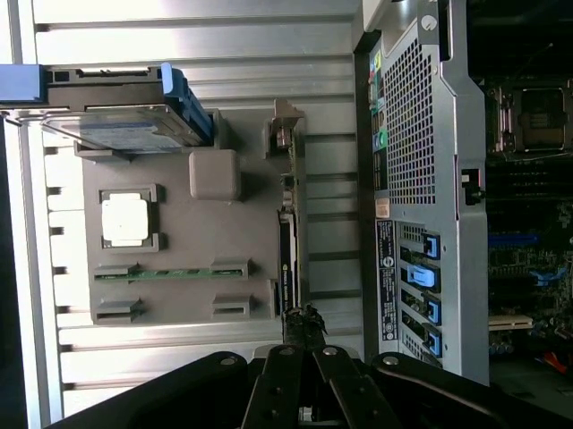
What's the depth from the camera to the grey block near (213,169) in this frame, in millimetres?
208
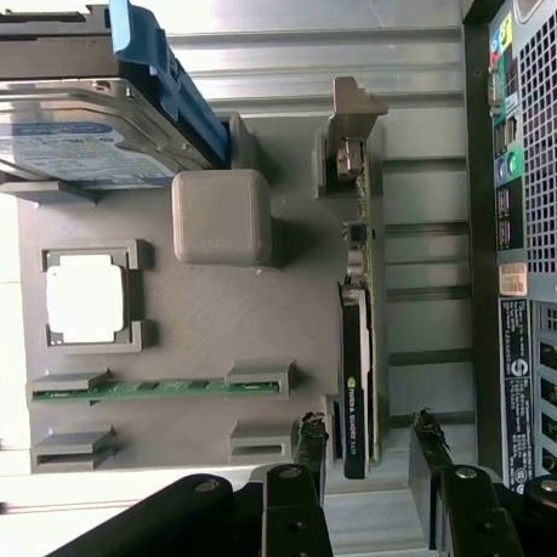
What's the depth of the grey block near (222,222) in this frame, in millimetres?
148
